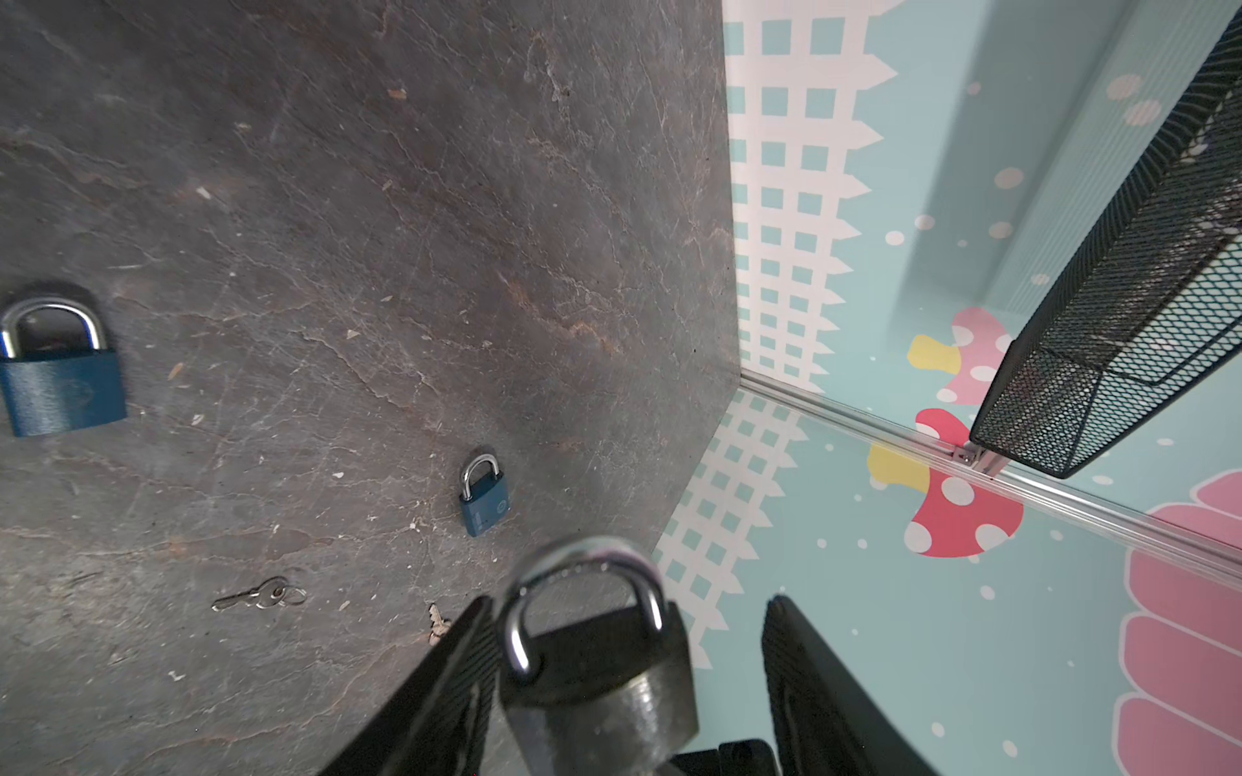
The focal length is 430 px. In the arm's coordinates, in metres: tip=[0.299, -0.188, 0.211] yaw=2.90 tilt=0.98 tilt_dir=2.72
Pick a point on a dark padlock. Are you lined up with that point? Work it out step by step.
Dark padlock: at (599, 687)
Spot straight below the gripper: (625, 625)
Offset right in the picture ≈ -0.017 m
Offset up in the picture ≈ 0.018 m (as if seen from straight overhead; perspective puts the point's pixel below the landing spot)
Picture right, in the arm's axes = (cos(yaw), sin(yaw)) = (cos(2.90), sin(2.90)) = (-0.971, 0.239)
Picture up, in the arm's axes = (-sin(yaw), cos(yaw)) = (-0.239, -0.971)
Move = offset right × picture right + offset up × picture up = -0.017 × (-0.971, 0.239) + 0.018 × (-0.239, -0.971) = (0.012, -0.022) m
Goal = tip + move = (0.299, -0.188) + (0.012, -0.022) = (0.311, -0.210) m
Distance to move = √(0.012² + (-0.022)²) = 0.025 m
Lined up (within 0.02 m)? 0.025 ≥ 0.02, so no
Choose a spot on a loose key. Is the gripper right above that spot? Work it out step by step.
Loose key: at (260, 596)
Spot straight below the gripper: (625, 625)
Offset right in the picture ≈ -0.043 m
Offset up in the picture ≈ -0.124 m (as if seen from straight overhead; perspective puts the point's pixel above the landing spot)
Picture right, in the arm's axes = (cos(yaw), sin(yaw)) = (cos(2.90), sin(2.90)) = (-0.971, 0.239)
Picture up, in the arm's axes = (-sin(yaw), cos(yaw)) = (-0.239, -0.971)
Move = offset right × picture right + offset up × picture up = -0.043 × (-0.971, 0.239) + (-0.124) × (-0.239, -0.971) = (0.071, 0.110) m
Goal = tip + move = (0.299, -0.188) + (0.071, 0.110) = (0.370, -0.078) m
Distance to move = √(0.071² + 0.110²) = 0.131 m
Lined up (within 0.02 m)? 0.131 ≥ 0.02, so no
